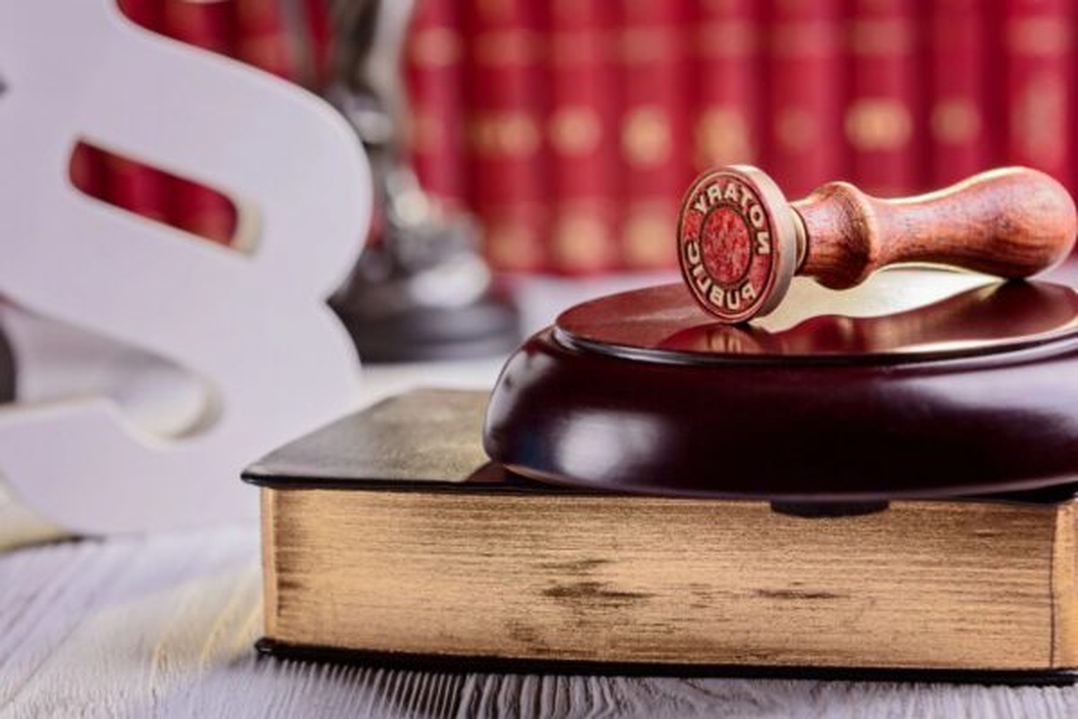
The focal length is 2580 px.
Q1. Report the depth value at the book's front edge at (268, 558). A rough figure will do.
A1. 47 cm

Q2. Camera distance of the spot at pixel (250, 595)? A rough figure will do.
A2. 52 cm

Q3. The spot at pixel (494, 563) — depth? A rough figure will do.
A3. 46 cm

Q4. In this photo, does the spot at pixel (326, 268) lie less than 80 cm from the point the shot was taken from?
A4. yes

